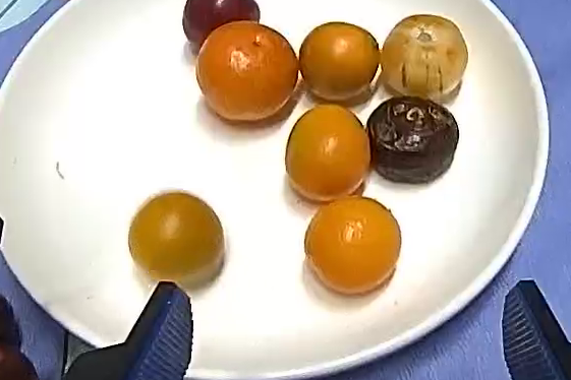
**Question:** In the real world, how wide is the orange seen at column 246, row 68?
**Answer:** 4.6 centimetres

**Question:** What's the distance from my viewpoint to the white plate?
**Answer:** 29.5 centimetres

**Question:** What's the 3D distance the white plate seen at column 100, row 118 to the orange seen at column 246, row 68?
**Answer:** 8.6 centimetres

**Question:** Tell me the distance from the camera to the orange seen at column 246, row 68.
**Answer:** 27.1 centimetres

